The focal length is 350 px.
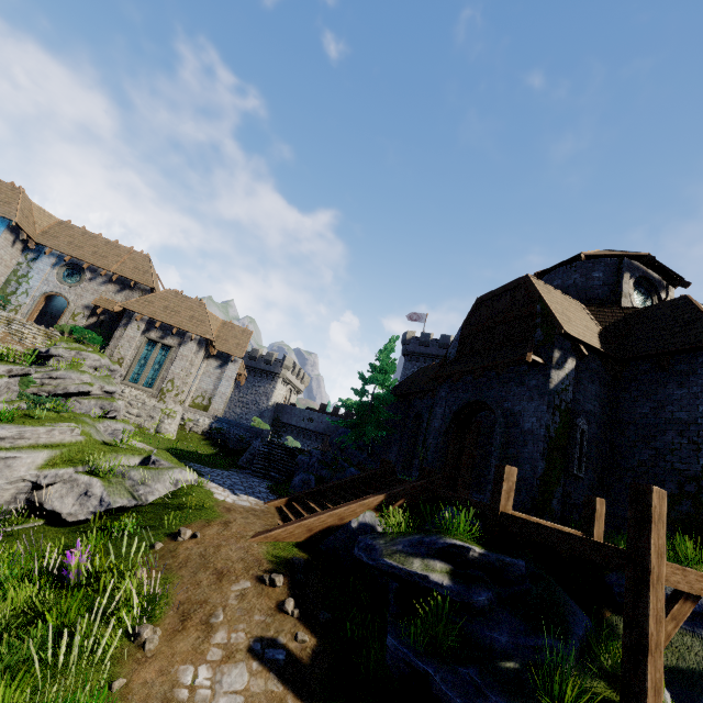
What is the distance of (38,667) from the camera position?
4895mm

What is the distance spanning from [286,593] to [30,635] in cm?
417

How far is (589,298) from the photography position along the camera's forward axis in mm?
15570

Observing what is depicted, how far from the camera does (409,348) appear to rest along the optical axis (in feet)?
152

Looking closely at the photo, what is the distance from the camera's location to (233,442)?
2548 centimetres

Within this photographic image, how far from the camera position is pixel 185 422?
88.2ft

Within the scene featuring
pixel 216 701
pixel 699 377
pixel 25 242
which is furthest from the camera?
pixel 25 242

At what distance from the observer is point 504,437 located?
11930mm

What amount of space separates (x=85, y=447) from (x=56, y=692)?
7.42 m

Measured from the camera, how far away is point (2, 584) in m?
6.54

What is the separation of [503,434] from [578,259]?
953 cm

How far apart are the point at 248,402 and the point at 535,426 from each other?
4553cm

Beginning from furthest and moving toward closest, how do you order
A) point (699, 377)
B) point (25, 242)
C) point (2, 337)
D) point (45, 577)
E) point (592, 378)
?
point (25, 242) > point (2, 337) > point (592, 378) > point (699, 377) > point (45, 577)

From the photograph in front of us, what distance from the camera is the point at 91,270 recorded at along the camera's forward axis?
28438 millimetres

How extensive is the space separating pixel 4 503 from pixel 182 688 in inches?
280

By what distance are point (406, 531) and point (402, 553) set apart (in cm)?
50

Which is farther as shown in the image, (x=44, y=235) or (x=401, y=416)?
(x=44, y=235)

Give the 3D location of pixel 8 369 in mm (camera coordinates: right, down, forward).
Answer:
(-12009, 634, 12297)

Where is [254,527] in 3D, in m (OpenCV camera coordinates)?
(-2.59, 4.70, 9.38)

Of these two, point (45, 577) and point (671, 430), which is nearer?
point (45, 577)

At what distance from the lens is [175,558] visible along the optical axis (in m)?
7.68

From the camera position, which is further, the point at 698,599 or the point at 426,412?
the point at 426,412

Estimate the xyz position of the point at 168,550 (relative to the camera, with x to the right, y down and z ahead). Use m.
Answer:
(-4.10, 4.47, 7.88)
